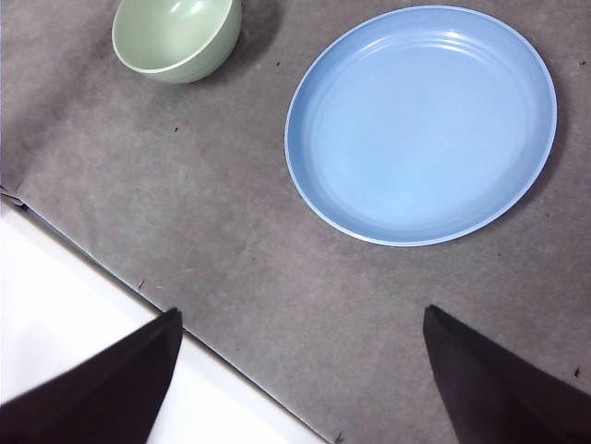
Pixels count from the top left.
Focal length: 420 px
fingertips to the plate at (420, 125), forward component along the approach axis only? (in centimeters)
Looks like 23.5cm.
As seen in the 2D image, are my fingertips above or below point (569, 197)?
In the 2D image, the fingertips are below point (569, 197).
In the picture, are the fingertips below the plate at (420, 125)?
Yes.
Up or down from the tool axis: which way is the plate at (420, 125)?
It's up.
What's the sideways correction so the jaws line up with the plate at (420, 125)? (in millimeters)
94mm to the right, more or less.
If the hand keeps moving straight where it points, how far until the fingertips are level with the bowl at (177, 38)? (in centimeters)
Around 39.4cm to go.
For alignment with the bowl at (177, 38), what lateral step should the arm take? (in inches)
Something like 5.4in to the left.
